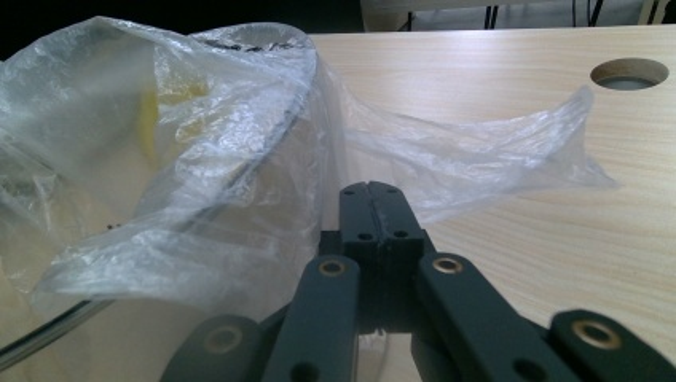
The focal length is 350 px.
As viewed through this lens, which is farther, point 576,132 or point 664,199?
point 576,132

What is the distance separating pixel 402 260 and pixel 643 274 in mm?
175

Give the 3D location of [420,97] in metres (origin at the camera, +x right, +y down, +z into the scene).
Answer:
(0.084, -0.094, 0.353)

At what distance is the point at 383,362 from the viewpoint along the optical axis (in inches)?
7.43

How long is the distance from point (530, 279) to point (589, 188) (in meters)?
0.079

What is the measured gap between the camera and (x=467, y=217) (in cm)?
23.6

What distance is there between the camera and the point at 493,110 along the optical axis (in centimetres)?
30.5

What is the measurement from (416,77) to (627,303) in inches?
11.21

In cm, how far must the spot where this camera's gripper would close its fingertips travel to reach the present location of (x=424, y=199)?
10.0

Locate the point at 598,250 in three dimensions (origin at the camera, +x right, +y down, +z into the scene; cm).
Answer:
(14.7, 3.4, 19.3)

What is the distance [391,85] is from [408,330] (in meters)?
0.342

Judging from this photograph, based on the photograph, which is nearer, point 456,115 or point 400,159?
point 400,159

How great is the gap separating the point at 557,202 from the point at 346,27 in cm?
130.3

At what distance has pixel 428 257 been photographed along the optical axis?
0.246ft

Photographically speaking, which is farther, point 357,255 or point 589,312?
point 357,255

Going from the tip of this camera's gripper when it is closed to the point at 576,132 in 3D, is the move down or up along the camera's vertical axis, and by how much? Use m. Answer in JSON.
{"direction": "up", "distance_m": 0.045}

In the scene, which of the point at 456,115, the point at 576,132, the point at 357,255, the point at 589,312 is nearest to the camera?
the point at 589,312

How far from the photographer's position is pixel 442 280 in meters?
0.067

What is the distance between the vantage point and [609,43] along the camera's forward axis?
12.62 inches

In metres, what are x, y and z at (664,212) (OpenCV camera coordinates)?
(0.187, 0.013, 0.197)

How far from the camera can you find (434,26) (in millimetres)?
1875

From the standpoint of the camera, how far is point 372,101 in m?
0.375

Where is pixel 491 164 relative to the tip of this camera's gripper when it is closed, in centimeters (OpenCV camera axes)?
(8.7, -2.2, 10.2)

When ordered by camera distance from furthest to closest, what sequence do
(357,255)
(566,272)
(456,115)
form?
1. (456,115)
2. (566,272)
3. (357,255)

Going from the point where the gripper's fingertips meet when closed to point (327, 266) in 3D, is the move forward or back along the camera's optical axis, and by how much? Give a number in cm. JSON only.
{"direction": "back", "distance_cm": 3.9}

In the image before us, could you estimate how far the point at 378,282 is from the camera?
8.3 centimetres

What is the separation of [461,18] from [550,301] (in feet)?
6.560
